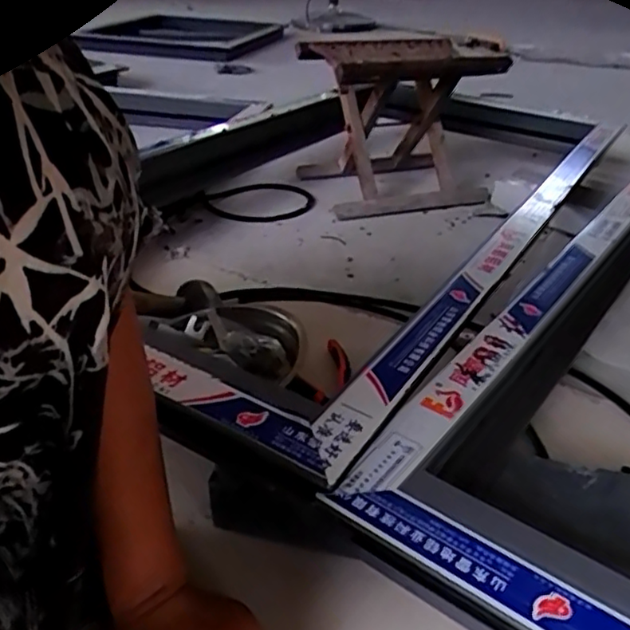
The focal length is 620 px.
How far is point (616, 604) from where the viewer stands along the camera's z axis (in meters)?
0.34

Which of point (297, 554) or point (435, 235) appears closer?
point (297, 554)

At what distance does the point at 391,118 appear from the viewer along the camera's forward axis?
56.34 inches

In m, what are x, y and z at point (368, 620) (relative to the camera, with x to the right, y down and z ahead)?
(0.040, 0.229, 0.466)

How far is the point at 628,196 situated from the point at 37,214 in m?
0.97

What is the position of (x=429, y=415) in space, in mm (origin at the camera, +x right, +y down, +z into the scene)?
(87, 76, 475)

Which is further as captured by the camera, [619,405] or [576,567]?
[619,405]

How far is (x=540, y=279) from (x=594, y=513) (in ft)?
0.90

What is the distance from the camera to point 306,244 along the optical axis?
1.05 meters

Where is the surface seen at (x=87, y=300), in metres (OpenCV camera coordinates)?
(-0.070, -0.005, 0.191)

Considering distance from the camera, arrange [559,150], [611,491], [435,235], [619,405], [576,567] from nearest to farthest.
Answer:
[576,567] < [611,491] < [619,405] < [435,235] < [559,150]

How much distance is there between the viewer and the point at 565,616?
0.33 m

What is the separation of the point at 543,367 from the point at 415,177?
0.70m

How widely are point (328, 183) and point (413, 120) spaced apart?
228 mm

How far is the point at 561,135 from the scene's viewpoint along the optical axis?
4.091 feet

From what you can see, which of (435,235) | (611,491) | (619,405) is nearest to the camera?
(611,491)

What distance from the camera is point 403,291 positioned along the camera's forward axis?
3.170 feet

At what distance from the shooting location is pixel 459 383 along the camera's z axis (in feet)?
1.65

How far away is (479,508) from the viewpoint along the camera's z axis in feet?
1.28

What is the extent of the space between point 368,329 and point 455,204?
0.50m

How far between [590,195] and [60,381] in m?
1.21

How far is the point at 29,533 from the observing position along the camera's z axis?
0.30 metres

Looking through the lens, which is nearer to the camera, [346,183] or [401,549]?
[401,549]
